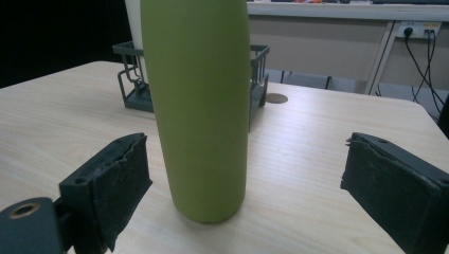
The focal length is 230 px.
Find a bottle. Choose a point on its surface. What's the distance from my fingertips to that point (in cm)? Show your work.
Where the fingertips would meet: pixel (242, 140), depth: about 11.2 cm
Bottle: pixel (196, 106), depth: about 14.4 cm
Ahead = object depth - fingertip depth = 14.4 - 11.2 = 3.2 cm
Right of the fingertips: about -2.6 cm
Down from the fingertips: about -1.9 cm
Distance = sqrt(ahead^2 + right^2 + down^2) = sqrt(3.2^2 + (-2.6)^2 + (-1.9)^2) = 4.5 cm
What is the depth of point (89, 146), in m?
0.304
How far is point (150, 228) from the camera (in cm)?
19.9
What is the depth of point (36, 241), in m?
0.047
